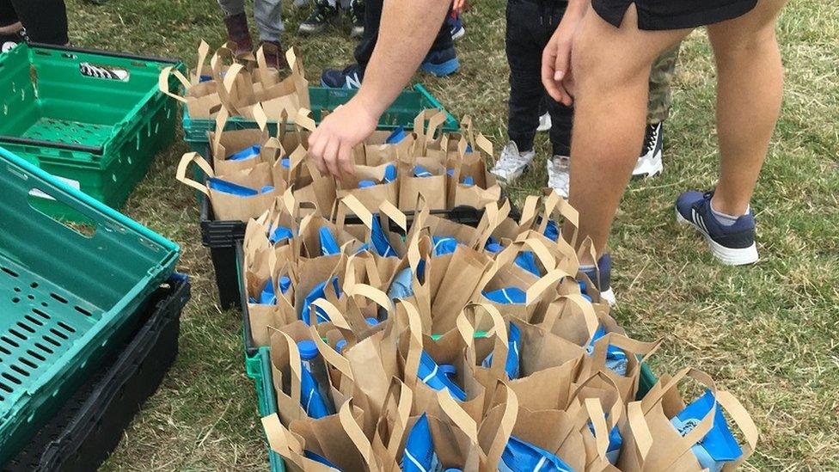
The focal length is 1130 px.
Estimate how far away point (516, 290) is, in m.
1.985
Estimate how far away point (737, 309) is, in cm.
239.1
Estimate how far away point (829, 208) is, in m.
2.719
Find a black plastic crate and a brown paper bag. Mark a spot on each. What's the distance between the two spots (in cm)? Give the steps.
Black plastic crate: pixel (235, 235), depth ≈ 218.4 cm
Brown paper bag: pixel (229, 200), depth ≈ 218.2 cm
Offset in the image plane ≈ 6.7 cm
Depth offset = 218.4 − 218.2 = 0.2 cm
Straight-line distance = √(offset in the image plane² + depth offset²) = √(6.7² + 0.2²) = 6.7 cm
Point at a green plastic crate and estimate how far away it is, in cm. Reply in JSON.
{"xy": [320, 104], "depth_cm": 269.4}
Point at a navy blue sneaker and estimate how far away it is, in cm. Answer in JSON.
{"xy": [717, 233], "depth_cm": 251.3}
